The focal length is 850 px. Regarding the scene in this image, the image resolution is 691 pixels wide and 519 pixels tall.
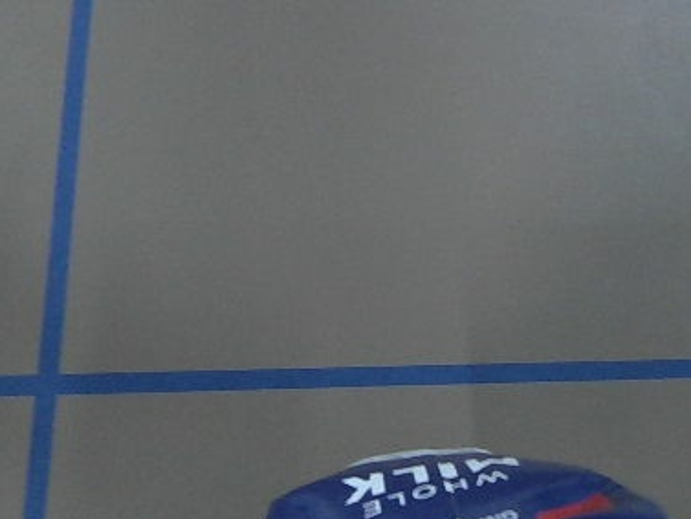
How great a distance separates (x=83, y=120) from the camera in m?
0.45

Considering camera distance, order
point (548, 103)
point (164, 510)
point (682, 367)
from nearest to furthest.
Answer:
point (164, 510) < point (682, 367) < point (548, 103)

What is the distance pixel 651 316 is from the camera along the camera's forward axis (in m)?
0.44

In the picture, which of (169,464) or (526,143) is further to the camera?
(526,143)

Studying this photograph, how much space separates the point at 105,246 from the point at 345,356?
0.434ft

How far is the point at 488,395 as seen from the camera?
431mm

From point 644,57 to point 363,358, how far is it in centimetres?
23.8

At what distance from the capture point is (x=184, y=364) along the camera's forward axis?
426mm

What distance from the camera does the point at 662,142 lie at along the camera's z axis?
468 mm

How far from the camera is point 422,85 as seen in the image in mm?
467

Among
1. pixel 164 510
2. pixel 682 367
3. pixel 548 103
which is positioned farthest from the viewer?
pixel 548 103

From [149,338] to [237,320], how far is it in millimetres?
43

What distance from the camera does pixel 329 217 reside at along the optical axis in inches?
17.60

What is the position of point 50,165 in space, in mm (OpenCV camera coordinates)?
(-150, -48, 445)

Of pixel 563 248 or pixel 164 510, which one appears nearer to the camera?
pixel 164 510

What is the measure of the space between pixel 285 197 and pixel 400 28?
0.12 meters

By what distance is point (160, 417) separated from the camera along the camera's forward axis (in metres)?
0.42

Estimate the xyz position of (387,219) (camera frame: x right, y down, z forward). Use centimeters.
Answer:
(2.2, -2.1, 44.9)

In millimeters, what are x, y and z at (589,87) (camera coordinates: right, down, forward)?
(138, -98, 473)

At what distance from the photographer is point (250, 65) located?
0.46 m

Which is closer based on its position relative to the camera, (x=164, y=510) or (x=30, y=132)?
(x=164, y=510)

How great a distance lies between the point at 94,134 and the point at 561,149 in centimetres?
25.0

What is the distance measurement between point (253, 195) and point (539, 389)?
178 millimetres
